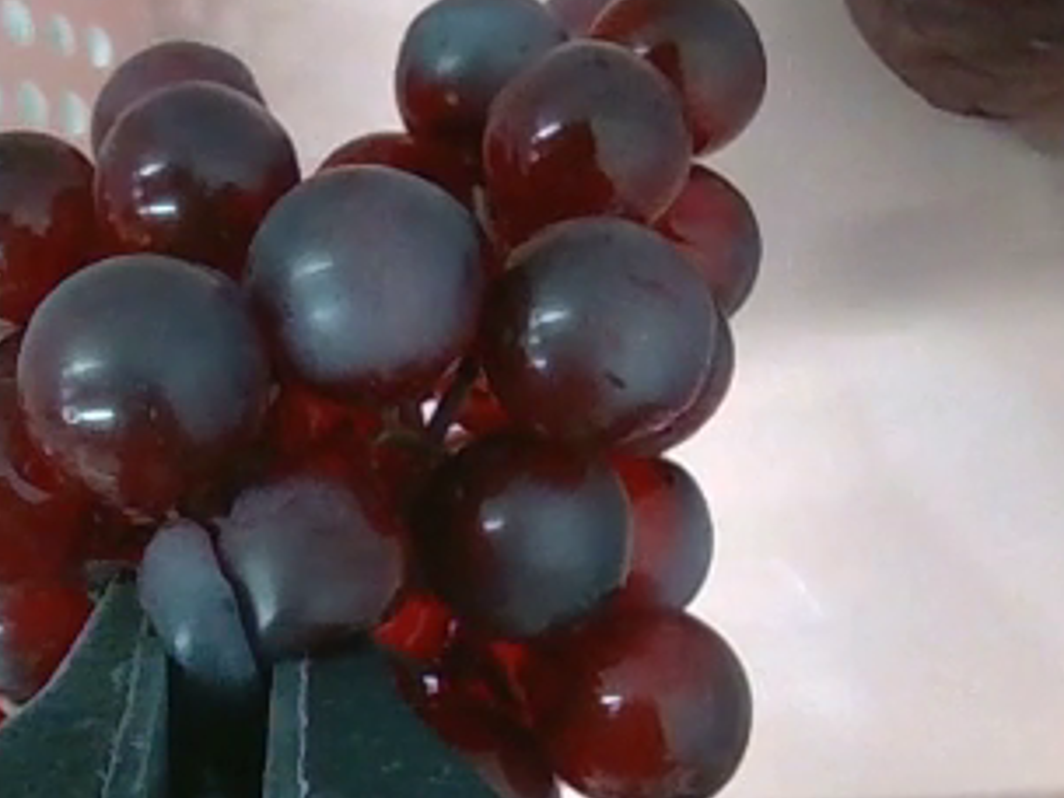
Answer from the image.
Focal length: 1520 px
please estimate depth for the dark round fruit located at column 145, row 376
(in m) Roughly 0.12 metres from the viewpoint.
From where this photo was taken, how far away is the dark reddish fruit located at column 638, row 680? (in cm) 13 centimetres from the camera.
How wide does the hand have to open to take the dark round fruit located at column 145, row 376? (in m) I'd estimate 0.02 metres.
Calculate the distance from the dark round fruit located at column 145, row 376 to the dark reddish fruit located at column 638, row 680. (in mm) Roughly 49 millimetres.
